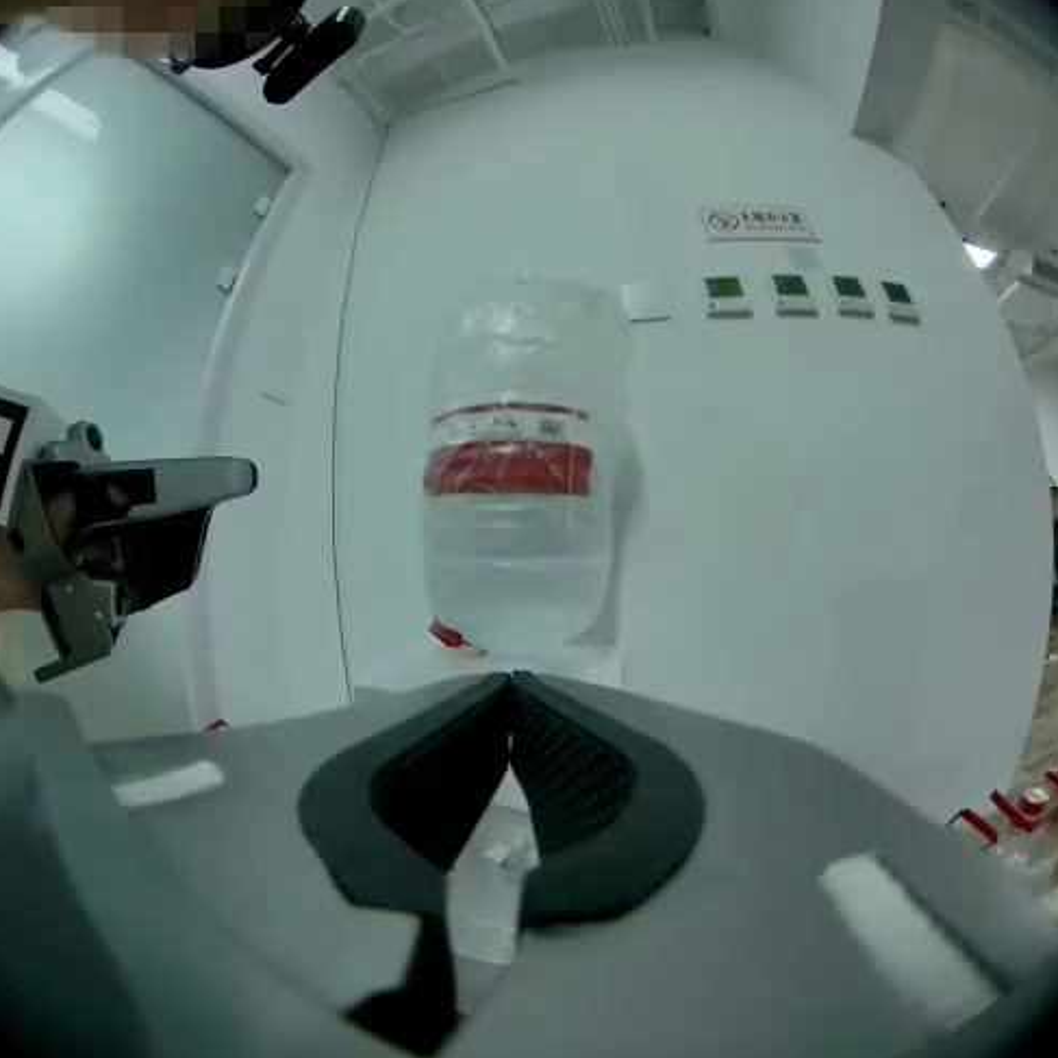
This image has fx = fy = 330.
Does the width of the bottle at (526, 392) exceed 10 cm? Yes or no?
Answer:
yes
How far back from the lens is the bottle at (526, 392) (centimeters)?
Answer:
roughly 35.5 cm
